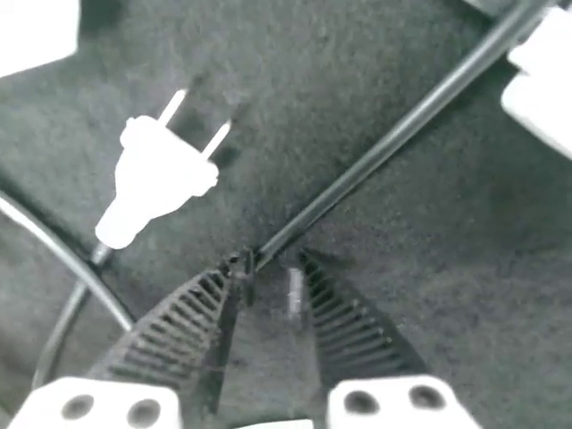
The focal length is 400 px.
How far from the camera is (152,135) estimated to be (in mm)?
109

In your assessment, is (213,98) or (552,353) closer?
(213,98)

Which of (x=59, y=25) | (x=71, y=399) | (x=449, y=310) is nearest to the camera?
(x=71, y=399)

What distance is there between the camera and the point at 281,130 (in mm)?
110

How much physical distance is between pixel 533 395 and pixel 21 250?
0.18 metres

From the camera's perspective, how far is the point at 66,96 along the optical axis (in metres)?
0.11

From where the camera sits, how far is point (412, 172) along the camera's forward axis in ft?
0.37

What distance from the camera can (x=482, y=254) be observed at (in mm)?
121

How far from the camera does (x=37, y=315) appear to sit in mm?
148

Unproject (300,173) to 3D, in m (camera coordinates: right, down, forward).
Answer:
(0.006, -0.010, 0.115)

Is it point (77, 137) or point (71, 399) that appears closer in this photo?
point (71, 399)

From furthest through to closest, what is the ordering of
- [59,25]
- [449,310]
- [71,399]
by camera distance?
1. [449,310]
2. [59,25]
3. [71,399]

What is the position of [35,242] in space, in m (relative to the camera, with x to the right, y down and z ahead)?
(-0.081, 0.011, 0.134)

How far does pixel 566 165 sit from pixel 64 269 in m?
0.15

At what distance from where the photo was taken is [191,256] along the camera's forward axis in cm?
13.1

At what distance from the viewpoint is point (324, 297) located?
104 millimetres

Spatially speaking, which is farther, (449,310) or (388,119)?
(449,310)

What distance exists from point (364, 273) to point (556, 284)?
0.06 meters

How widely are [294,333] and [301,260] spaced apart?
34 millimetres

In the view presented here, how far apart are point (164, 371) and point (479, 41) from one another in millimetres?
101

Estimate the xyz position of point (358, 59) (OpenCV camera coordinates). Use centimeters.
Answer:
(1.9, -3.7, 10.0)

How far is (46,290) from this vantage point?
14.3 centimetres

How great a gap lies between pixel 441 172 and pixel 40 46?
11.0cm
